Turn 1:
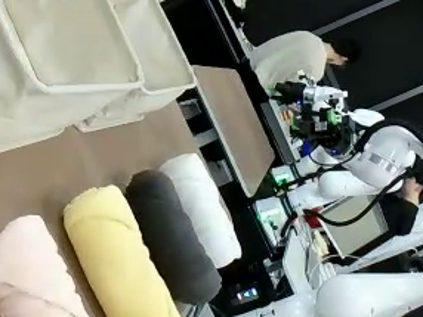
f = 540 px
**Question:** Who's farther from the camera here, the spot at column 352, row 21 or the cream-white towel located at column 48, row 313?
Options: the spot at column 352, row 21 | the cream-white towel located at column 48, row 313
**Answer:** the spot at column 352, row 21

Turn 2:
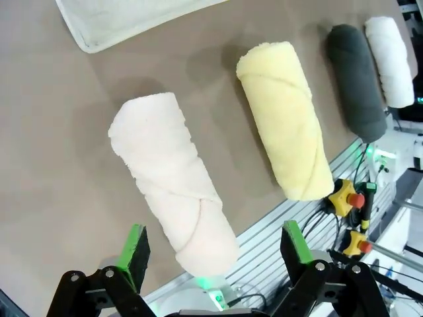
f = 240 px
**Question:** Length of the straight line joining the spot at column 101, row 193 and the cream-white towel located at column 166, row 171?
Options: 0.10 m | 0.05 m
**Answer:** 0.10 m

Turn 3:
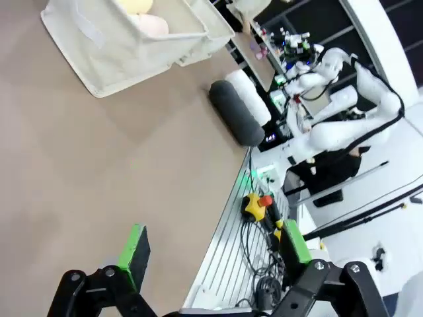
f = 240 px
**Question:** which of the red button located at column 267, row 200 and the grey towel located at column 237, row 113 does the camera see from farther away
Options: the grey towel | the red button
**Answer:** the red button

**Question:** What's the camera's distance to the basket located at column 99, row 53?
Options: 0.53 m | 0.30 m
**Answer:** 0.30 m

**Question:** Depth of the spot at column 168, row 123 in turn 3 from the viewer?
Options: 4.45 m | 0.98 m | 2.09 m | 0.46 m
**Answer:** 0.46 m

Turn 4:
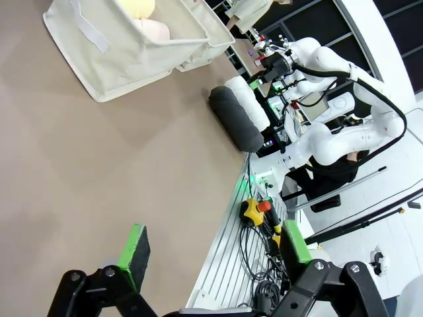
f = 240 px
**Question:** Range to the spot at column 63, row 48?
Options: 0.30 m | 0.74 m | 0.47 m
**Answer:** 0.30 m

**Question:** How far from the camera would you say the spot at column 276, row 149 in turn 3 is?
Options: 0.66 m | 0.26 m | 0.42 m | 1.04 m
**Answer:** 1.04 m

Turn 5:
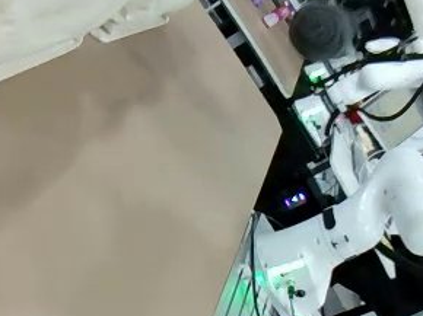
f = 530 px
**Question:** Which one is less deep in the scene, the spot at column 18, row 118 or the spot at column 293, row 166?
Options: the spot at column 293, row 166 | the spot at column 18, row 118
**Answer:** the spot at column 18, row 118

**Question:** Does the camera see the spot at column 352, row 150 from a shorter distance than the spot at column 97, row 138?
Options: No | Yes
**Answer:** No

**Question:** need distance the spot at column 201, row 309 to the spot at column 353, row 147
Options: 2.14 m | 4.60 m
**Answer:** 2.14 m

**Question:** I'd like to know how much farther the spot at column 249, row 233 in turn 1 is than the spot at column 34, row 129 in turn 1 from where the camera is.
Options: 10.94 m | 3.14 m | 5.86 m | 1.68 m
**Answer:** 1.68 m

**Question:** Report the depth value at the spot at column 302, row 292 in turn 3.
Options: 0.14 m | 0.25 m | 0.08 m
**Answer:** 0.08 m

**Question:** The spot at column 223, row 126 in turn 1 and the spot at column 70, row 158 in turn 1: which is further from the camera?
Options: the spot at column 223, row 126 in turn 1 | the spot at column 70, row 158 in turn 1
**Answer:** the spot at column 223, row 126 in turn 1

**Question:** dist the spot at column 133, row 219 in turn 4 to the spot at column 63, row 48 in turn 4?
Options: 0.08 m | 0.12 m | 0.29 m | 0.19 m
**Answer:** 0.29 m

